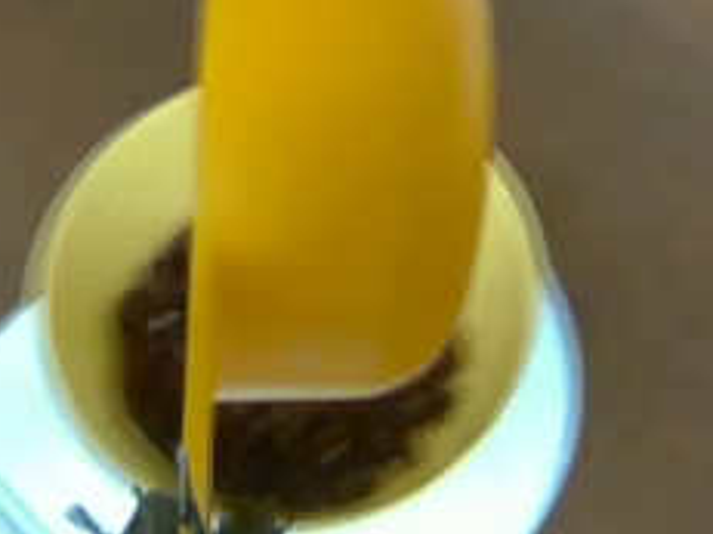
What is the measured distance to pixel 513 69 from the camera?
36.8 centimetres

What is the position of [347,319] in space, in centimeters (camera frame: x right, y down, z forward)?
(-0.1, 0.6, 11.1)

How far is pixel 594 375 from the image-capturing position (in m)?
0.320

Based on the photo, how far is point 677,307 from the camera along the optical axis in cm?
32.9

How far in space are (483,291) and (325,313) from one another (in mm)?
155

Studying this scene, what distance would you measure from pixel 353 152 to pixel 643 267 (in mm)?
244

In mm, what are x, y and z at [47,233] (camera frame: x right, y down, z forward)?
(-108, -12, 340)

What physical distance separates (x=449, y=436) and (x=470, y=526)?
0.034 m

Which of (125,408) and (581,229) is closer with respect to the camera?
(125,408)

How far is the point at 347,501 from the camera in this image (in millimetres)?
239

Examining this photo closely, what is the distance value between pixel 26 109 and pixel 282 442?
0.179 meters

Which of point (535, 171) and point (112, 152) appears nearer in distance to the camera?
point (112, 152)

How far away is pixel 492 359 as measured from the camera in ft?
0.819

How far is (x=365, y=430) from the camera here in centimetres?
26.2

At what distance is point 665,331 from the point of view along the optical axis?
326mm

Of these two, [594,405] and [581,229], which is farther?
[581,229]

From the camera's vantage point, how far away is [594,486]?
1.004ft

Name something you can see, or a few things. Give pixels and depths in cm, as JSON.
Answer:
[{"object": "yellow scoop", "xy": [337, 140], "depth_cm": 10.7}]
